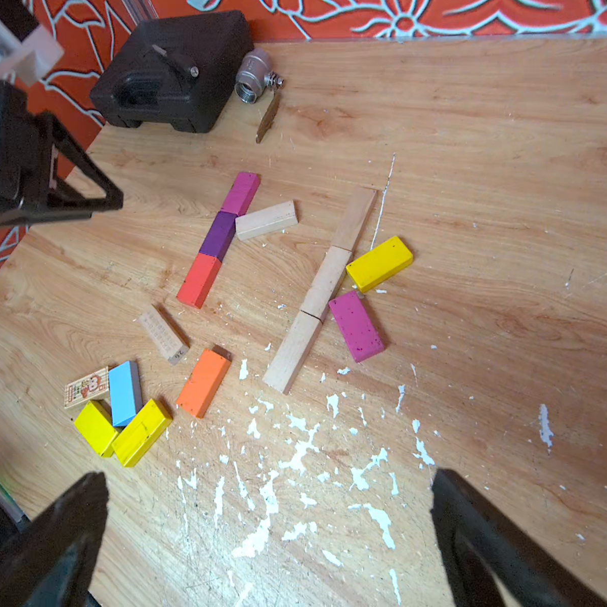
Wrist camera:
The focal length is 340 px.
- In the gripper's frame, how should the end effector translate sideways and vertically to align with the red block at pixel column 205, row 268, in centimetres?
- To center the red block at pixel column 205, row 268 on the tool axis, the gripper moves 8.2 cm left and 6.8 cm down.
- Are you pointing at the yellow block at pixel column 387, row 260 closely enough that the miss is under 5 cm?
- no
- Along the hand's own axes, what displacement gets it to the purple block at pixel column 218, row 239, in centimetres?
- Go 6.8 cm left, 4.1 cm down and 34.4 cm forward.
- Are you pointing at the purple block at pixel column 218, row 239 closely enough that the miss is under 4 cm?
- no
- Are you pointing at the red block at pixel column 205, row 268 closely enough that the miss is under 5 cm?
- no
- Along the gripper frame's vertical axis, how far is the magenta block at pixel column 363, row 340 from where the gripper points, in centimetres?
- Move the gripper 8.6 cm down.
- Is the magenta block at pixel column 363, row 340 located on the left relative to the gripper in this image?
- no
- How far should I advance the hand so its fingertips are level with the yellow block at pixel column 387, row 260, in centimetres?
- Still 25.7 cm.
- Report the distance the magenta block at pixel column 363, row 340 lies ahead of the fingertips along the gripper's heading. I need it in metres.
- 0.202 m ahead.
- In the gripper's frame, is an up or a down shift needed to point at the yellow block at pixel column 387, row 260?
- You'd move down.
